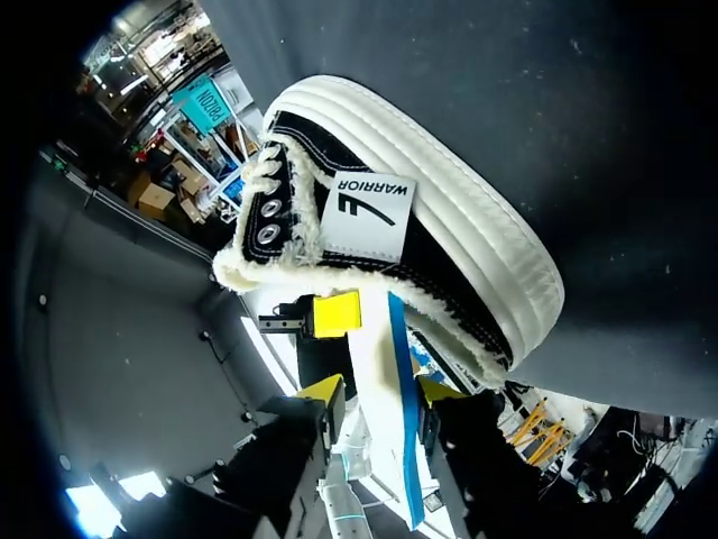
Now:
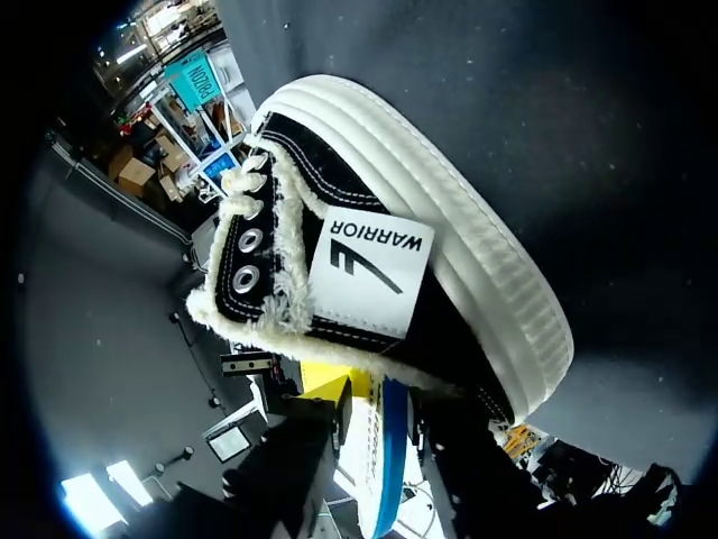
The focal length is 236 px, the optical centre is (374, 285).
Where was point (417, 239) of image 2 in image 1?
[404, 187]
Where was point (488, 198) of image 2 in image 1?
[461, 154]
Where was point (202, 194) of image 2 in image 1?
[224, 215]
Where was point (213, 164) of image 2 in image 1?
[232, 184]
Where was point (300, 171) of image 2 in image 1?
[309, 155]
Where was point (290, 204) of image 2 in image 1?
[303, 178]
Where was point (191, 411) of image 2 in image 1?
[221, 426]
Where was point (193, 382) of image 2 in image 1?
[224, 397]
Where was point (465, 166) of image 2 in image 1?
[438, 133]
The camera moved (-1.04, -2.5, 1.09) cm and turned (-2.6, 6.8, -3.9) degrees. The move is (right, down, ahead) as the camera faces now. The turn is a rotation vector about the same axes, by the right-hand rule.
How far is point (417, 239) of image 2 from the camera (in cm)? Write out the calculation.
Same point in image 1: (404, 187)
Lens distortion: small
Corrected for the turn = (404, 187) rotated by (2.6, -6.8, 3.9) degrees = (383, 177)
Shift in y = 177 - 239 = -62 px
Pixels from centre = 177 - 285 = -108 px
Depth = (focal length * move down - pixels from centre * move ahead) / shift = (236 * (-2.5) - (-108) * 1.09) / (-62) = (-590 - (-117.72)) / (-62) = -472.28 / (-62) = 7.6 cm
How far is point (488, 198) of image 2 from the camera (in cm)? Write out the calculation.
Same point in image 1: (461, 154)
Lens distortion: too large to triangulate
Estimated depth: about 7.3 cm
